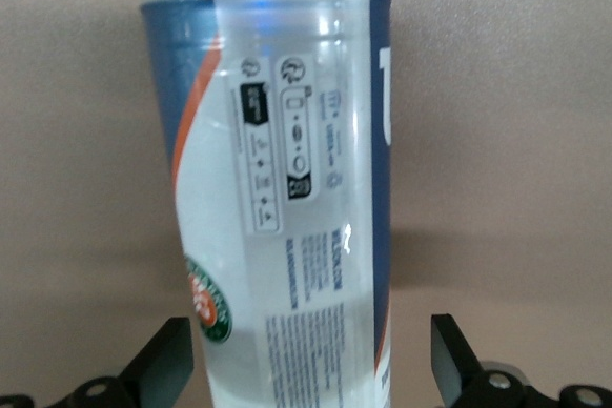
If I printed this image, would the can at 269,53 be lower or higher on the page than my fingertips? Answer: higher
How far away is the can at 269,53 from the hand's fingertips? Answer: 0.113m
